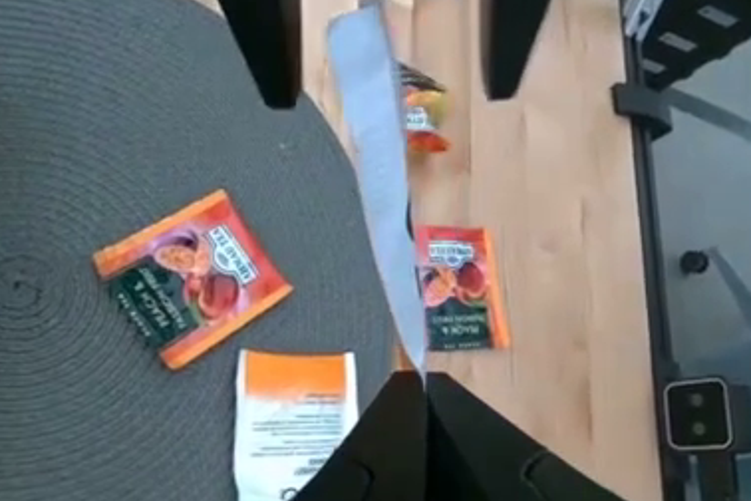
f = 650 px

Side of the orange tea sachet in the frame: left.
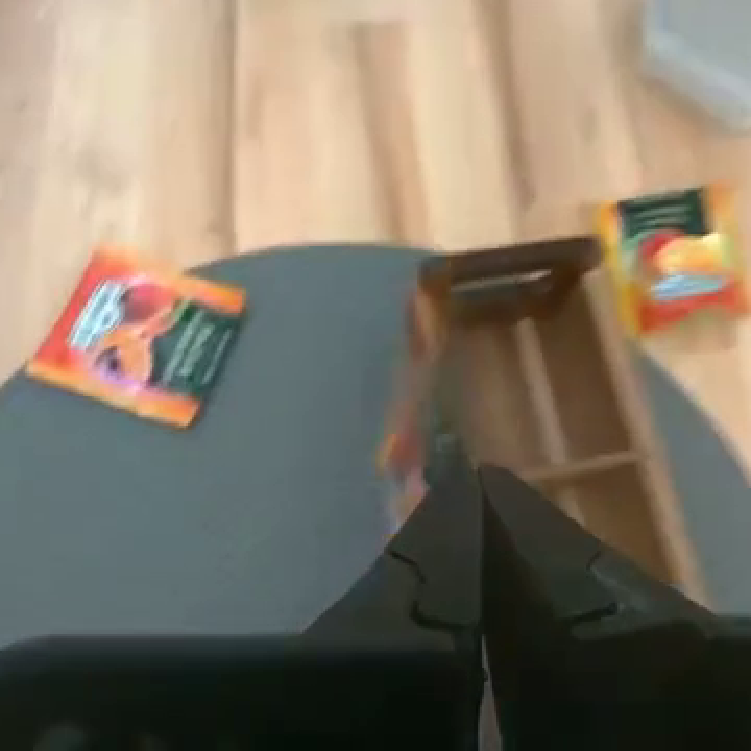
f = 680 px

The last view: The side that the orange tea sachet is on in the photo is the left.
